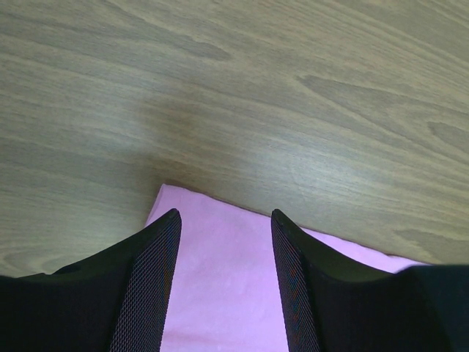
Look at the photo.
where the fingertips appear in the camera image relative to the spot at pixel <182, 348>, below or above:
above
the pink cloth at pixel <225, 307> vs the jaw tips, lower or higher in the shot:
lower
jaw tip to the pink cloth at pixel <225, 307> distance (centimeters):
11
